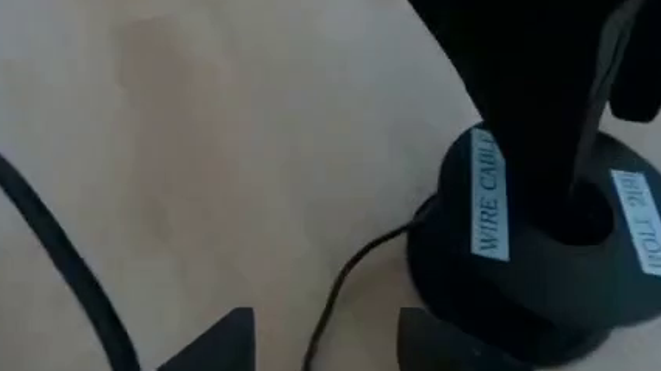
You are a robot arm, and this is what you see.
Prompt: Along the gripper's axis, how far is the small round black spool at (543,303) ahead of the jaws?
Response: 0.010 metres

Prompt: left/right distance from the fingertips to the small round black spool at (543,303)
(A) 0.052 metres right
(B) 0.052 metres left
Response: (A) 0.052 metres right

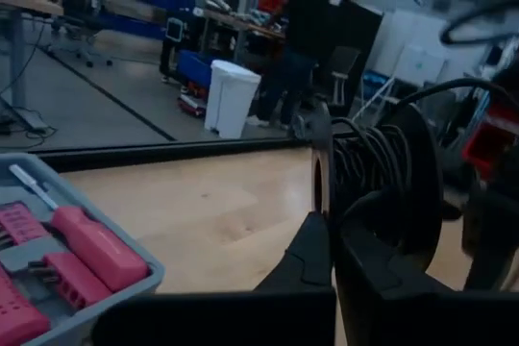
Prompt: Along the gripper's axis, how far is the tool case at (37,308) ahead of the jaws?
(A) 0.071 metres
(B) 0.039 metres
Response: (B) 0.039 metres

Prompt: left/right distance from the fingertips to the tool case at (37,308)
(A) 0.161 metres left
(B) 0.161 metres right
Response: (A) 0.161 metres left

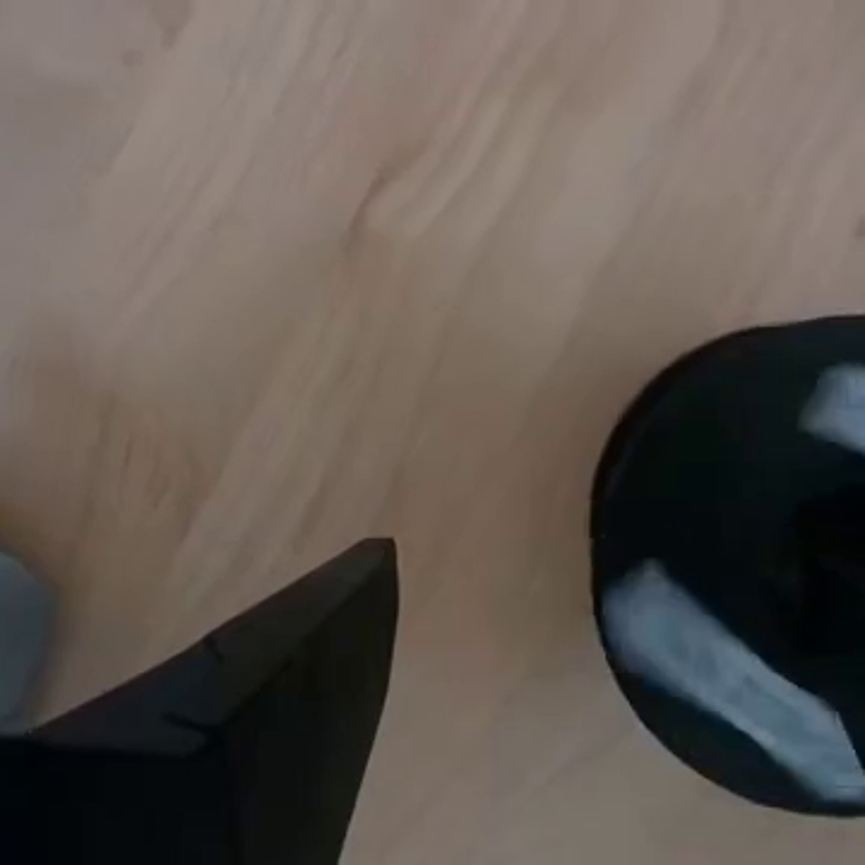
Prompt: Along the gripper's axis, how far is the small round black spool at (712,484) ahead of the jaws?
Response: 0.012 metres

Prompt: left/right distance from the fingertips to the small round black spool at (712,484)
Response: 0.017 metres right

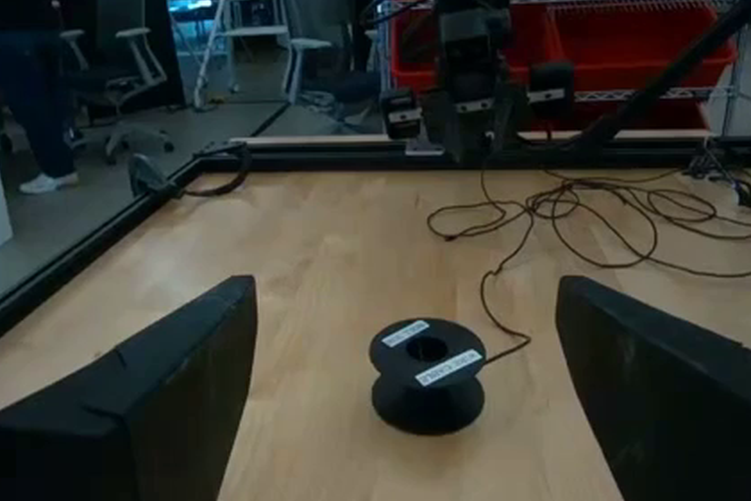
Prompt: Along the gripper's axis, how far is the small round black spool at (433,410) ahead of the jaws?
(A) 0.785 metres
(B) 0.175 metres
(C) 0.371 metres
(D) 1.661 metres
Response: (B) 0.175 metres

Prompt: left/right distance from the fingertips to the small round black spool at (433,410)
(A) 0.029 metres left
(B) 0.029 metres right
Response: (B) 0.029 metres right

